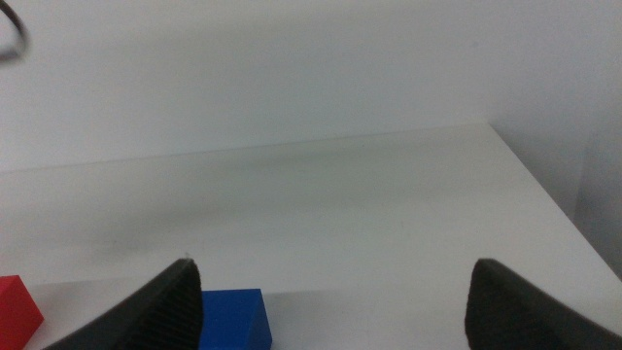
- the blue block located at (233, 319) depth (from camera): 28.2 centimetres
